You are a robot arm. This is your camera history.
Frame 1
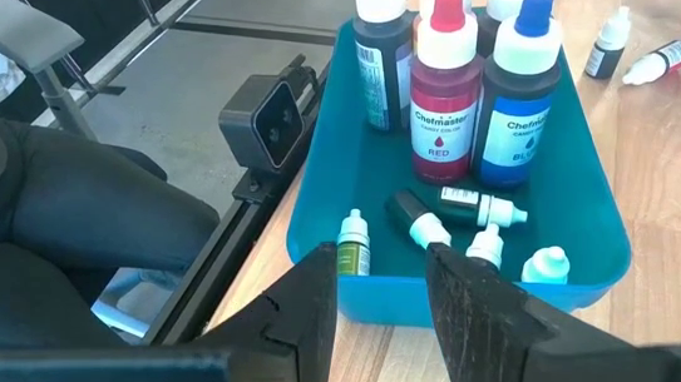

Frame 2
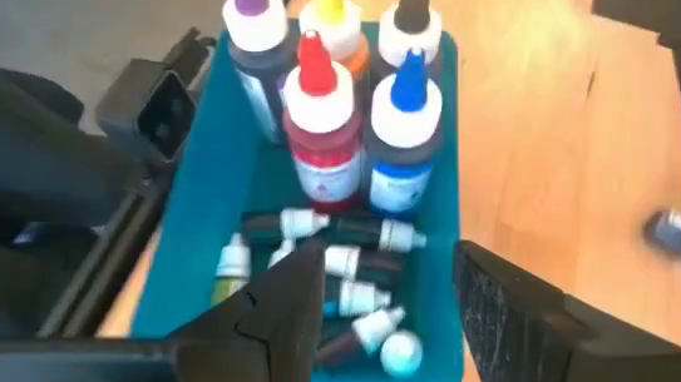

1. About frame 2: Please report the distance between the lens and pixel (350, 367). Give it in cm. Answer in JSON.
{"answer_cm": 20}
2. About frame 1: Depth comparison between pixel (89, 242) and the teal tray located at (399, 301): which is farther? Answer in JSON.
{"answer": "pixel (89, 242)"}
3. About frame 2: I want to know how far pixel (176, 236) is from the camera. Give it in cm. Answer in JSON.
{"answer_cm": 17}
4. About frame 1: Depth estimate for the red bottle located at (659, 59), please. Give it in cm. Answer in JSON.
{"answer_cm": 27}
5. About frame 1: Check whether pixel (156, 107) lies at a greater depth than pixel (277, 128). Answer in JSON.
{"answer": true}
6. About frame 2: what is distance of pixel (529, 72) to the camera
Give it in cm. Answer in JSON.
{"answer_cm": 28}
